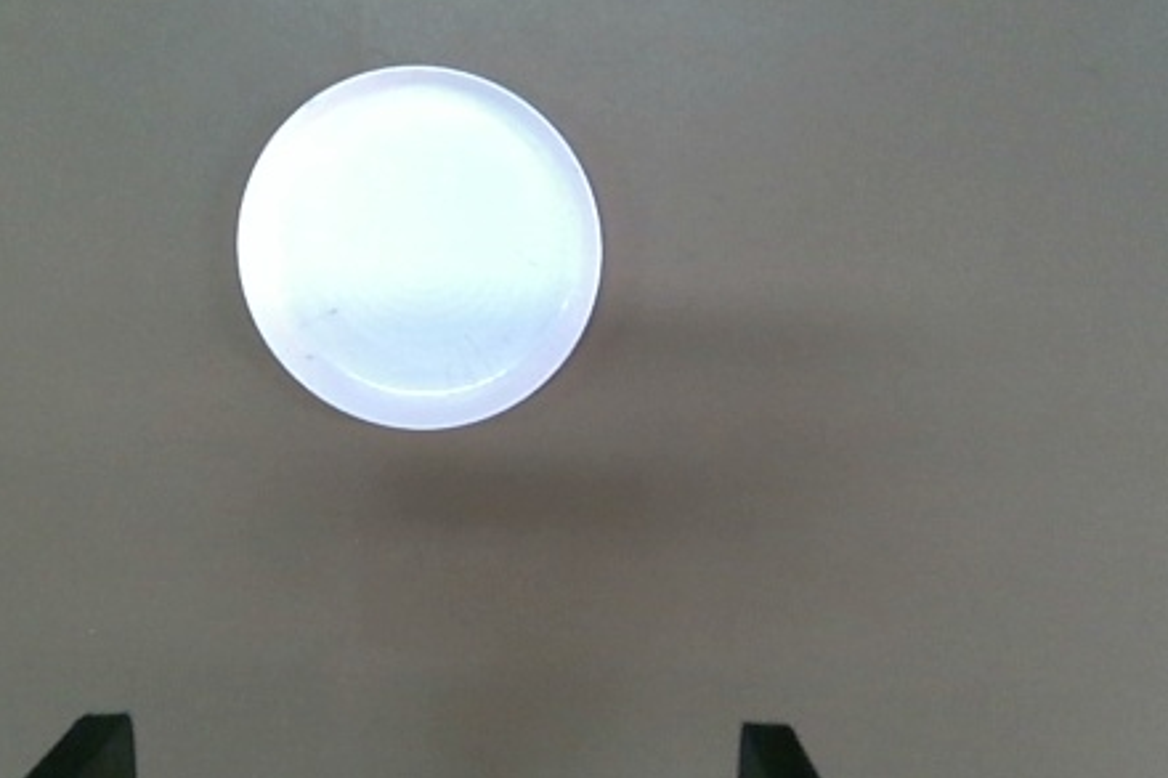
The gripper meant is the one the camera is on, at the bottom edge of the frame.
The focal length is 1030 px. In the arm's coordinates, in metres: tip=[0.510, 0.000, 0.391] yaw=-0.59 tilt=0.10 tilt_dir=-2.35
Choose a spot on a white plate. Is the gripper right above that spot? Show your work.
White plate: pixel (420, 229)
Going straight down, the gripper lands at: (499, 328)
Gap right in the image: about -0.039 m
Gap up in the image: about 0.053 m
Image right, in the arm's axes = (cos(yaw), sin(yaw)) = (cos(-0.59), sin(-0.59)) = (0.831, -0.556)
Image up, in the arm's axes = (-sin(yaw), cos(yaw)) = (0.556, 0.831)
Move = gap right * image right + gap up * image up = -0.039 * (0.831, -0.556) + 0.053 * (0.556, 0.831) = (-0.003, 0.066) m
Goal = tip + move = (0.510, 0.000) + (-0.003, 0.066) = (0.507, 0.066) m
Distance to move = sqrt((-0.003)^2 + 0.066^2) = 0.066 m
Lined up (within 0.02 m)? 0.066 >= 0.02, so no
